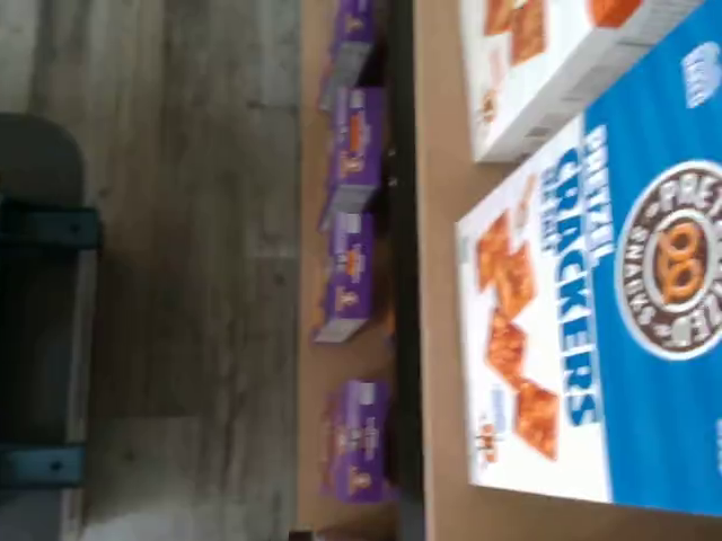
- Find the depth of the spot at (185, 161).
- 112.4 cm
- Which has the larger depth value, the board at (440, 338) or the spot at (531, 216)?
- The board at (440, 338)
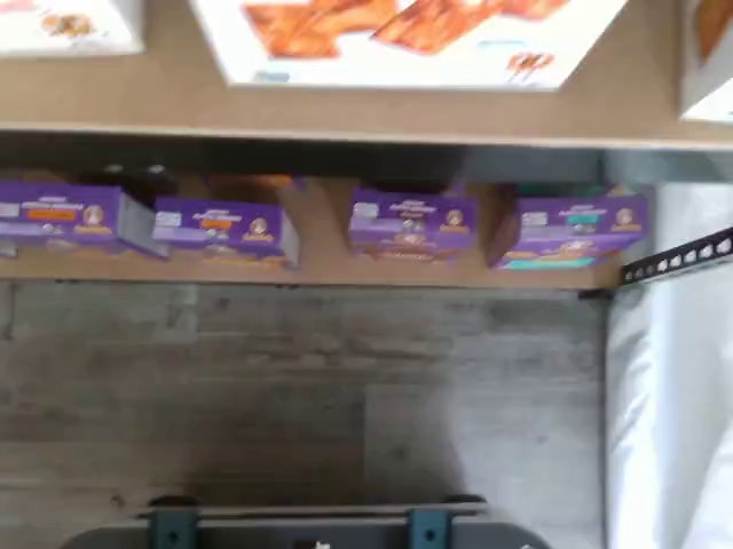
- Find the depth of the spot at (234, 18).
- 23.7 cm
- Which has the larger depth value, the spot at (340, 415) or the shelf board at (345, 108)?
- The spot at (340, 415)
